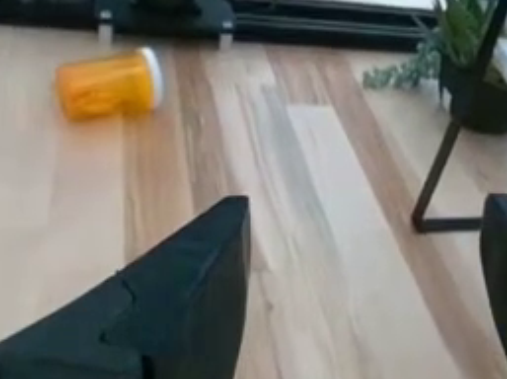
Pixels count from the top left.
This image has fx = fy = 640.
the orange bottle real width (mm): 42
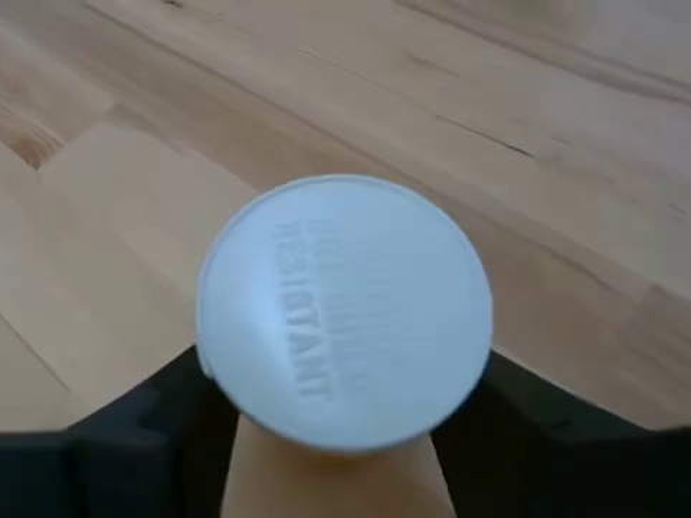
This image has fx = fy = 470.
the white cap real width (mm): 45
